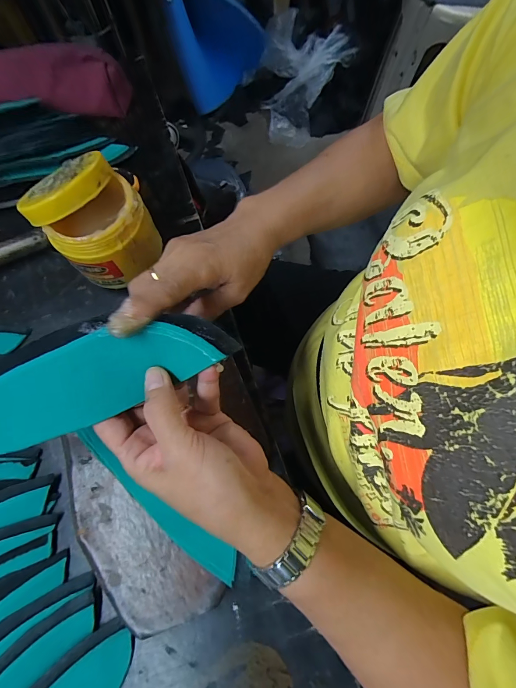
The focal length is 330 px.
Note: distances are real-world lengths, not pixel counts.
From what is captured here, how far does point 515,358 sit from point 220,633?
29.1cm

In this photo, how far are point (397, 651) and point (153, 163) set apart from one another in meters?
0.533

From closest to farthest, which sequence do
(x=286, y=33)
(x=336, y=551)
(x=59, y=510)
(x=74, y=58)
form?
1. (x=336, y=551)
2. (x=59, y=510)
3. (x=74, y=58)
4. (x=286, y=33)

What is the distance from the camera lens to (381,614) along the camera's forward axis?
203mm

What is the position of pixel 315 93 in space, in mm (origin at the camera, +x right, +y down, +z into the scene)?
(232, -1014, 1343)

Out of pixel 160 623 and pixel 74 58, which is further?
pixel 74 58

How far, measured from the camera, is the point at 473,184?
0.174m

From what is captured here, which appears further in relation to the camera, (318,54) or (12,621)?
(318,54)

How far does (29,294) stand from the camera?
0.385 meters

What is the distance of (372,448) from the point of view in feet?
0.819

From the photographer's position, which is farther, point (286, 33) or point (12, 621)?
point (286, 33)

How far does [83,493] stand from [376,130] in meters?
0.421

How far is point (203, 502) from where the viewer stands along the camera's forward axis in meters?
0.188

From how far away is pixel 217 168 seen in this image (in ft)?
3.691

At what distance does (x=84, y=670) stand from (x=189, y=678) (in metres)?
0.080

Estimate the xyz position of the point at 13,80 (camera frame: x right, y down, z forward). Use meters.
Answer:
(-0.324, -0.349, 0.440)

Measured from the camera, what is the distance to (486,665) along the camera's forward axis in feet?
0.630

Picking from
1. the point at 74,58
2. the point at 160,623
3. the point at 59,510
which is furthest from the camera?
the point at 74,58

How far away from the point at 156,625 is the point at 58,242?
13.03 inches

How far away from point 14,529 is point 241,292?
0.281 m

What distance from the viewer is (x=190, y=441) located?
19.5cm

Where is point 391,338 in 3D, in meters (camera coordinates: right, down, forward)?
(0.088, -0.003, 0.218)

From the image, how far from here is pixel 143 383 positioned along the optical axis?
22.0cm
